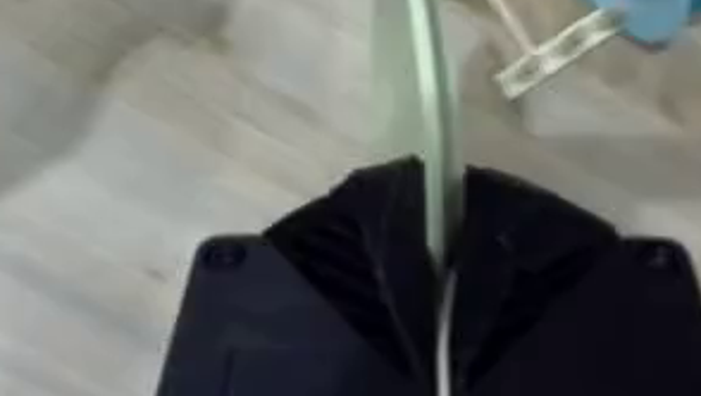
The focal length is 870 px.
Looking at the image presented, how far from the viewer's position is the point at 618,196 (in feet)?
1.554

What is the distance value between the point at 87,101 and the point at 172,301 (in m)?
0.120

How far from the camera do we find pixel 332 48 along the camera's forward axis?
48.2cm

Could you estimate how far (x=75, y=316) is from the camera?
1.641 ft

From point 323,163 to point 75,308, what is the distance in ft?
0.514

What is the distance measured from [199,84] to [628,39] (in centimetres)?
23.9

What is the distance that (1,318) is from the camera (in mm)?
504

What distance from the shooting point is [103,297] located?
49.9 cm

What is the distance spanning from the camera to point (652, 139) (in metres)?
0.470

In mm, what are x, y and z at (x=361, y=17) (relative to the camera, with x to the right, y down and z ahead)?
(6, -100, 479)

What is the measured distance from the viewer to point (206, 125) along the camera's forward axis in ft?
1.607

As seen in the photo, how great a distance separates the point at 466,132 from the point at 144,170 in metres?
0.178

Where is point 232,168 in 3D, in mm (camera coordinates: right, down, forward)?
(-64, -17, 490)

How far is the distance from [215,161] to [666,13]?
0.824 feet

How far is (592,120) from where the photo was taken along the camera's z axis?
0.472 meters

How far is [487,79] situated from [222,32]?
0.149 m

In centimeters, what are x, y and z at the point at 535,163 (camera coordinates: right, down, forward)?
(10.2, -1.9, 47.7)

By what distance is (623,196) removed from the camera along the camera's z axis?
1.553 ft
